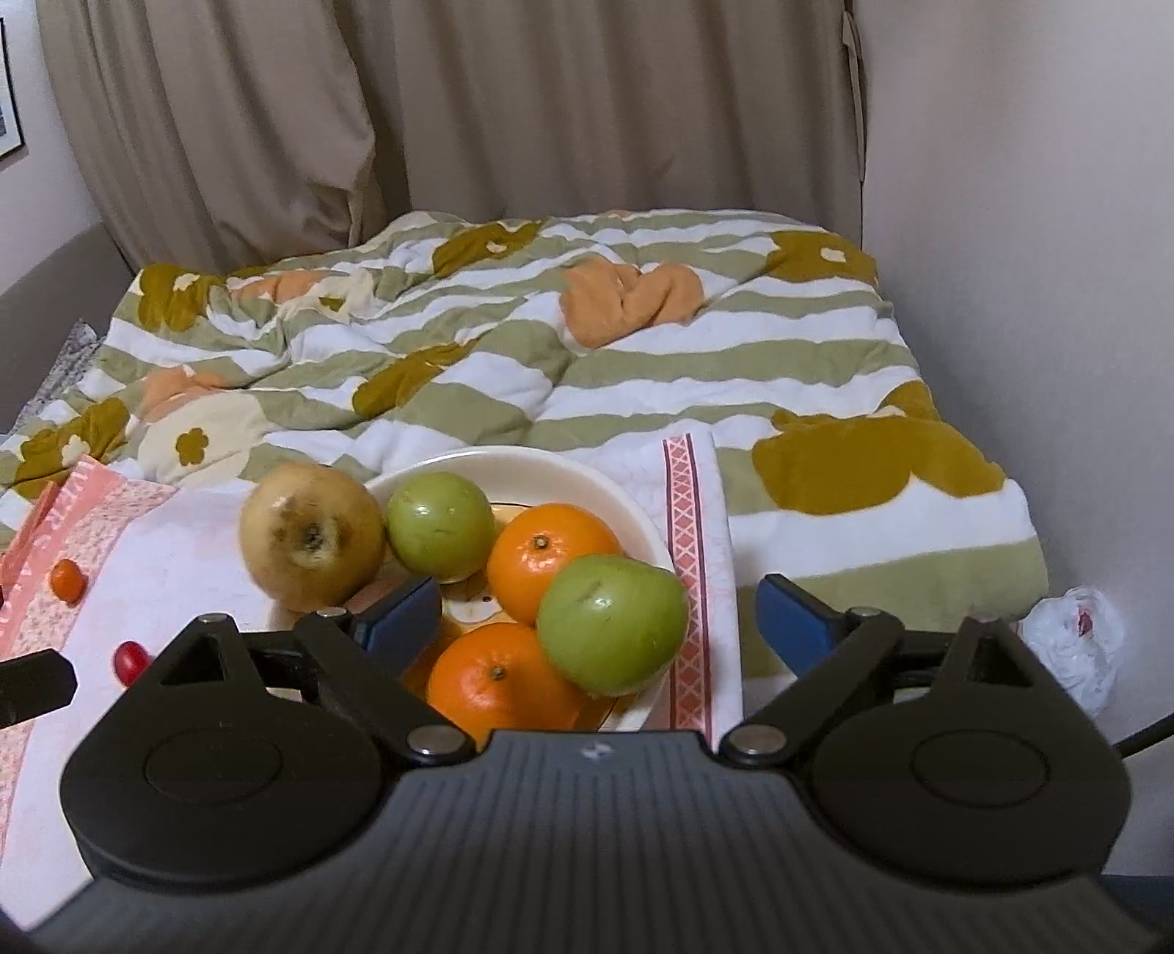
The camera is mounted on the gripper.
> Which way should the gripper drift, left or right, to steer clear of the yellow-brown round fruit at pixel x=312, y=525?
right
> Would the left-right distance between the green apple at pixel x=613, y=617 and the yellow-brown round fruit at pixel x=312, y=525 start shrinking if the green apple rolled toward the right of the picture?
no
